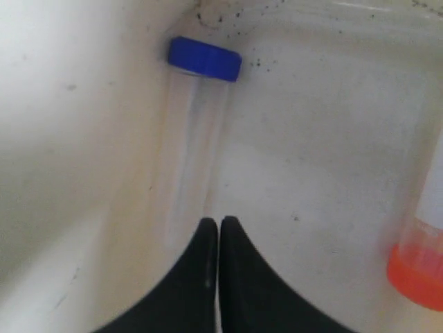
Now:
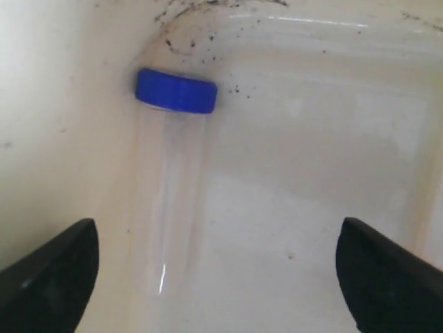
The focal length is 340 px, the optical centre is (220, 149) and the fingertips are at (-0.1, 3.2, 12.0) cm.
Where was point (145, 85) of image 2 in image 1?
[178, 51]
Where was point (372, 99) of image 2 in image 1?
[380, 77]
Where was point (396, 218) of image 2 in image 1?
[392, 188]
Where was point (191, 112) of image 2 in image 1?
[217, 78]
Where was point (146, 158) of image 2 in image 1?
[172, 119]
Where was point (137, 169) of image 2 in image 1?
[164, 129]
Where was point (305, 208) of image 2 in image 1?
[311, 176]
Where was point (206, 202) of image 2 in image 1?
[222, 166]
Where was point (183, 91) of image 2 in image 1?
[212, 57]
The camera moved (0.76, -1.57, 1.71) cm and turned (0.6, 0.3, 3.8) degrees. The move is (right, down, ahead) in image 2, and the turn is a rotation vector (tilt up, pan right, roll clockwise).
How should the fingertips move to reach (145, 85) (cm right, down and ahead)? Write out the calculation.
In image 1: (178, 51)
Lens distortion: small
With the camera's turn undone = (178, 51) rotated by (-0.6, -0.3, -3.8) degrees = (170, 58)
Parallax in y = 58 - 85 = -27 px
Pixels from centre = 58 - 149 = -91 px
Depth = (focal length * move down - pixels from centre * move ahead) / parallax = (340 * (-1.57) - (-91) * 1.71) / (-27) = (-533.8 - (-155.61)) / (-27) = -378.19 / (-27) = 14.0 cm
Right of the camera = (x - centre x) * depth / focal length = (145 - 220) * 14.0 / 340 = -3.1 cm
Down from the camera = (y - centre y) * depth / focal length = (85 - 149) * 14.0 / 340 = -2.6 cm
Offset = (right, down, depth) - fingertips = (-3.1, -2.6, 14.0) - (-0.1, 3.2, 12.0) = (-3.0, -5.8, 2.0) cm
If I closed now, would that point be between the fingertips? no
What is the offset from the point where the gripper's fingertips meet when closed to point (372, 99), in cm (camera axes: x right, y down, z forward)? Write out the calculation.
In image 1: (380, 77)
Lens distortion: small
With the camera's turn undone = (380, 77) rotated by (-0.6, -0.3, -3.8) degrees = (372, 71)
Parallax in y = 71 - 99 = -28 px
Pixels from centre = 71 - 149 = -78 px
Depth = (focal length * move down - pixels from centre * move ahead) / parallax = (340 * (-1.57) - (-78) * 1.71) / (-28) = (-533.8 - (-133.38)) / (-28) = -400.42 / (-28) = 14.3 cm
Right of the camera = (x - centre x) * depth / focal length = (372 - 220) * 14.3 / 340 = 6.4 cm
Down from the camera = (y - centre y) * depth / focal length = (99 - 149) * 14.3 / 340 = -2.1 cm
Offset = (right, down, depth) - fingertips = (6.4, -2.1, 14.3) - (-0.1, 3.2, 12.0) = (6.5, -5.3, 2.3) cm
If I closed now, would that point be between the fingertips? no
